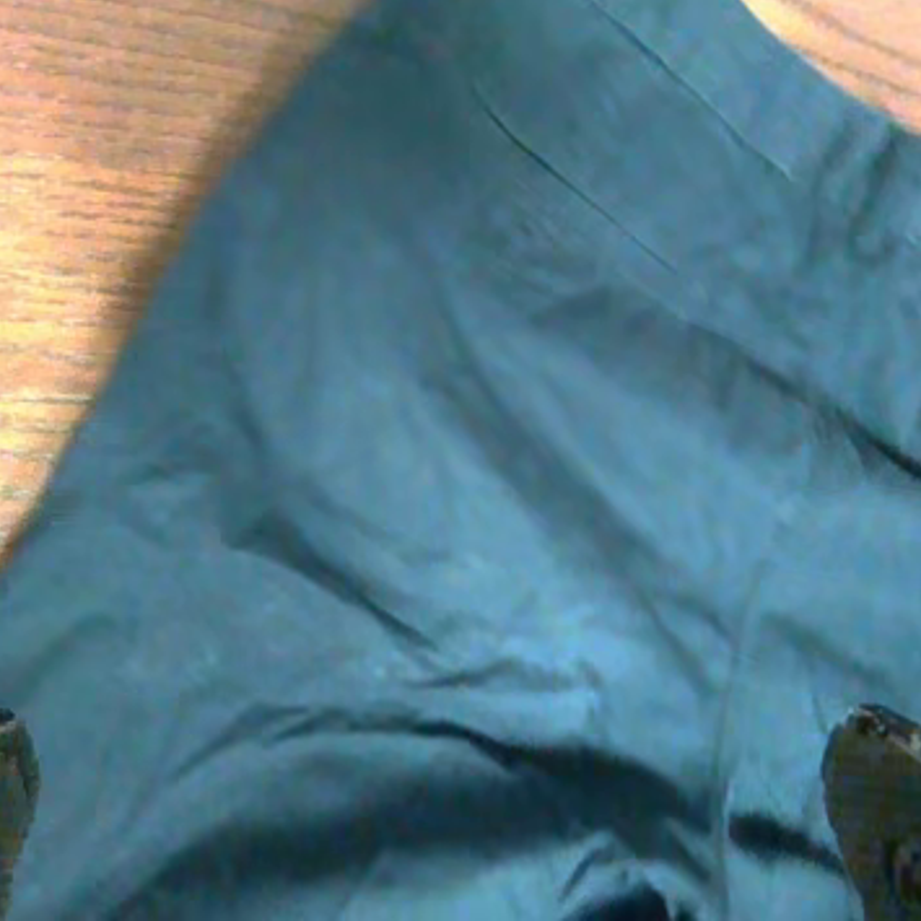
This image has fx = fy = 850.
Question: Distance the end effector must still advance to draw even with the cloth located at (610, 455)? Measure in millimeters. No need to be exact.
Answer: 198 mm from the fingertips.

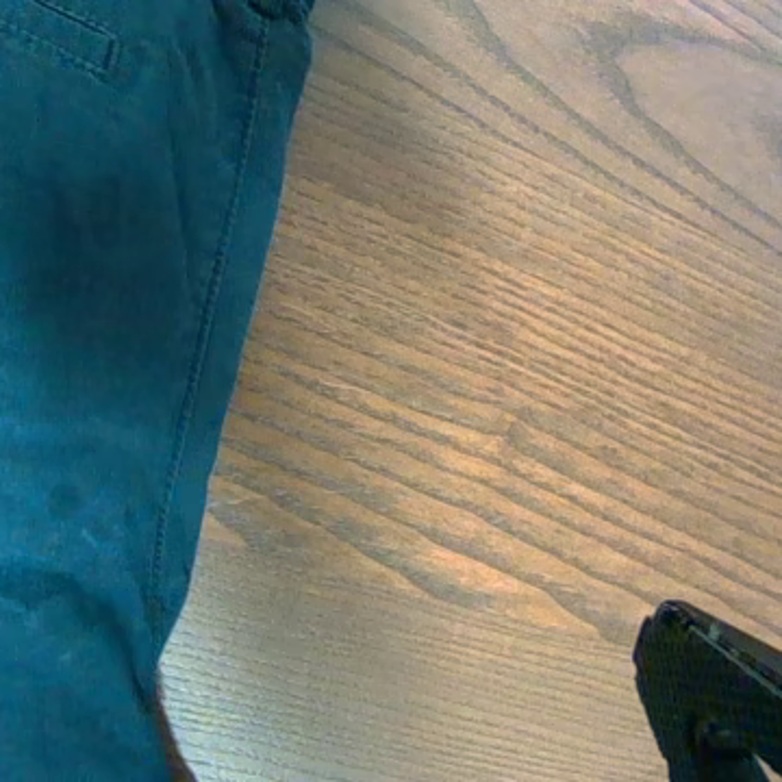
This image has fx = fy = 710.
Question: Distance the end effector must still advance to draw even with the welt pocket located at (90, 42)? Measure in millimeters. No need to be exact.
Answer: 161 mm from the fingertips.

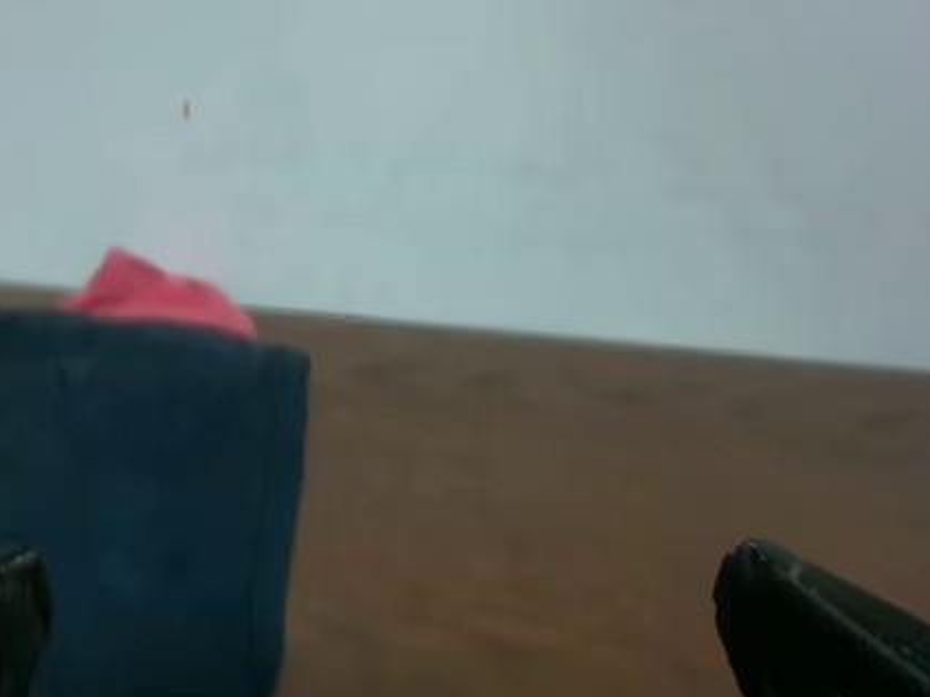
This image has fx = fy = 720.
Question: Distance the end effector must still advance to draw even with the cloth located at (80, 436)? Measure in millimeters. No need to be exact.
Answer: 213 mm from the fingertips.

